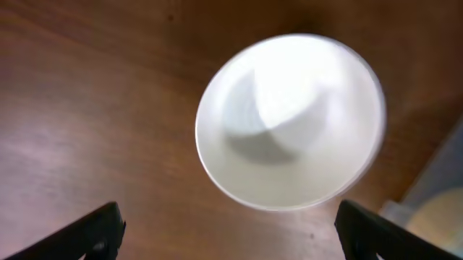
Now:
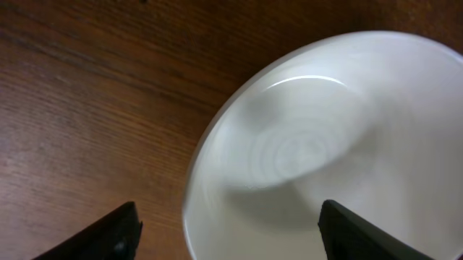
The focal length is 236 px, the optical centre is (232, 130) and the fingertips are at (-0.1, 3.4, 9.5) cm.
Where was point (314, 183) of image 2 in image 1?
[286, 132]
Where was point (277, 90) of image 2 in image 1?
[256, 70]
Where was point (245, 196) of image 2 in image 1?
[239, 140]
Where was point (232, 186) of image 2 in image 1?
[230, 134]
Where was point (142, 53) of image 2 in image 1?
[169, 52]
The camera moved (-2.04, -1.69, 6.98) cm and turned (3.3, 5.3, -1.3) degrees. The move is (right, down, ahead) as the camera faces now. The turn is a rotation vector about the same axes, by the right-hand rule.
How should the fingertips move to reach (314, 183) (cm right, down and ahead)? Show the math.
Same point in image 1: (286, 132)
Lens distortion: small
With the camera's turn undone = (286, 132) rotated by (-3.3, -5.3, 1.3) degrees = (263, 146)
Parallax in x = 263 - 314 = -51 px
Pixels from centre = 263 - 232 = 31 px
Depth = (focal length * move right - pixels from centre * move ahead) / parallax = (236 * (-2.04) - 31 * 6.98) / (-51) = (-481.44 - 216.38) / (-51) = -697.82 / (-51) = 13.7 cm
Right of the camera = (x - centre x) * depth / focal length = (314 - 232) * 13.7 / 236 = 4.8 cm
Down from the camera = (y - centre y) * depth / focal length = (183 - 130) * 13.7 / 236 = 3.1 cm
Offset = (right, down, depth) - fingertips = (4.8, 3.1, 13.7) - (-0.1, 3.4, 9.5) = (4.9, -0.3, 4.2) cm
If I closed now, would that point be between the fingertips? no
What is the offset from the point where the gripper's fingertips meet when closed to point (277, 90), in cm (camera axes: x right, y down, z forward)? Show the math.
Same point in image 1: (256, 70)
Lens distortion: small
With the camera's turn undone = (256, 70) rotated by (-3.3, -5.3, 1.3) degrees = (235, 85)
Parallax in x = 235 - 277 = -42 px
Pixels from centre = 235 - 232 = 3 px
Depth = (focal length * move right - pixels from centre * move ahead) / parallax = (236 * (-2.04) - 3 * 6.98) / (-42) = (-481.44 - 20.94) / (-42) = -502.38 / (-42) = 12.0 cm
Right of the camera = (x - centre x) * depth / focal length = (277 - 232) * 12.0 / 236 = 2.3 cm
Down from the camera = (y - centre y) * depth / focal length = (90 - 130) * 12.0 / 236 = -2.0 cm
Offset = (right, down, depth) - fingertips = (2.3, -2.0, 12.0) - (-0.1, 3.4, 9.5) = (2.4, -5.4, 2.5) cm
If I closed now, would that point be between the fingertips? no
